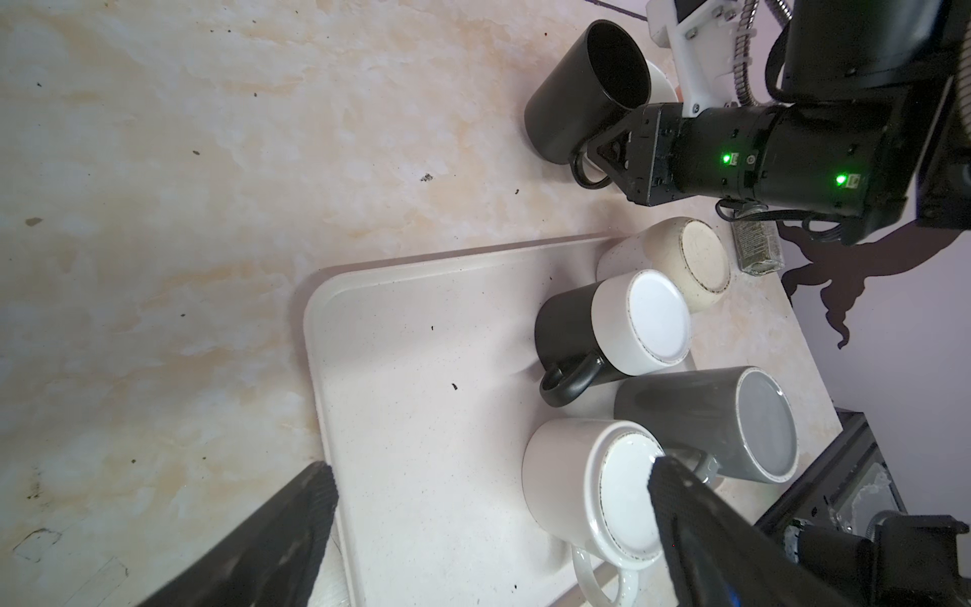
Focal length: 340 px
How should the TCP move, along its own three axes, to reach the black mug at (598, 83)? right by 95 millimetres, up by 104 millimetres, forward by 270 millimetres
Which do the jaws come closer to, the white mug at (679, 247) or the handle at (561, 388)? the handle
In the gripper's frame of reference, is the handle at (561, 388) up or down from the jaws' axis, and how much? down by 88 millimetres
